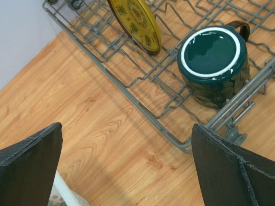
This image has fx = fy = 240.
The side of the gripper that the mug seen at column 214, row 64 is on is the right.
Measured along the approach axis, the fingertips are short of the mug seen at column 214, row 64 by 13.1 centimeters.
